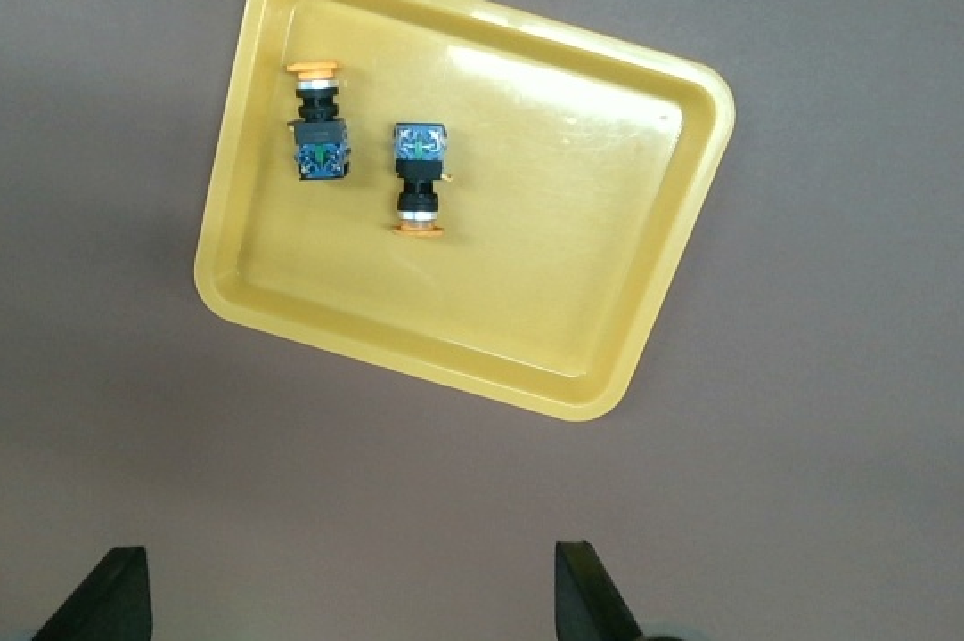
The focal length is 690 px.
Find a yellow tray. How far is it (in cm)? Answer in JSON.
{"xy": [590, 136], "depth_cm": 48.4}
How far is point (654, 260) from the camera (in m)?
0.482
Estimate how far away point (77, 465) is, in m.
0.599
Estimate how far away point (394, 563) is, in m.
0.594
